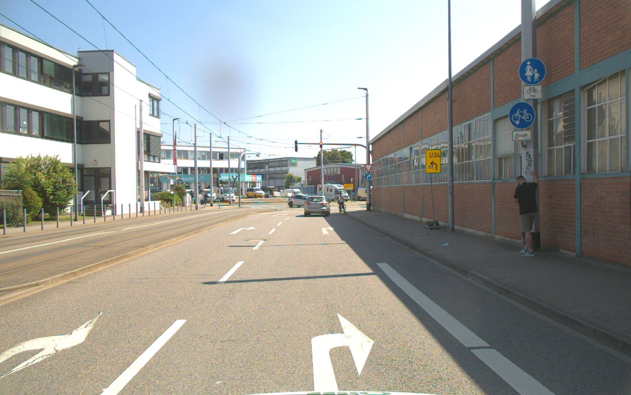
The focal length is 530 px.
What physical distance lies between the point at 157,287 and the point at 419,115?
19.5m

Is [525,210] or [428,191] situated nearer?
[525,210]

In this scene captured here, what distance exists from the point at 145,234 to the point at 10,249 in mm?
5700

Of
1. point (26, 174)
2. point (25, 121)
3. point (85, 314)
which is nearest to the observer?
point (85, 314)

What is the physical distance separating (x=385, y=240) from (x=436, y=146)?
6353 millimetres

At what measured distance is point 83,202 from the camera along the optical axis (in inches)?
1605

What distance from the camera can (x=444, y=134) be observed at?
21371mm

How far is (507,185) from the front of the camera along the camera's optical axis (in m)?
14.9

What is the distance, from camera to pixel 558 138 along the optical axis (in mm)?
12343

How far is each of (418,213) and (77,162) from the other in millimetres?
26800

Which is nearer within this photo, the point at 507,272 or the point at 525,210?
the point at 507,272

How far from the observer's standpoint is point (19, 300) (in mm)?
7920

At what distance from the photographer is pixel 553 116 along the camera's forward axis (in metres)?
12.4

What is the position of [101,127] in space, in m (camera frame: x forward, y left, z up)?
(45.58, 18.80, 5.45)

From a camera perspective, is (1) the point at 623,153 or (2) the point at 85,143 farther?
(2) the point at 85,143

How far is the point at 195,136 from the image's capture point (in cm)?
5471

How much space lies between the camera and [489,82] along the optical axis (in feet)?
53.0

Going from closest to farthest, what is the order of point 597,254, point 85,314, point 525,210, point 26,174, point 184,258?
point 85,314, point 597,254, point 525,210, point 184,258, point 26,174

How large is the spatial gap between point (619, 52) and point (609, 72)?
411 millimetres

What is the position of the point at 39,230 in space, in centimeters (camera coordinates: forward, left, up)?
(2408, 1274, -156)

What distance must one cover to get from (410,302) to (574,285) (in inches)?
103

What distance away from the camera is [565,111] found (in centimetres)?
1168

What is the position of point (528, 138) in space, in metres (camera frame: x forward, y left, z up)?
(11.94, -4.67, 1.19)
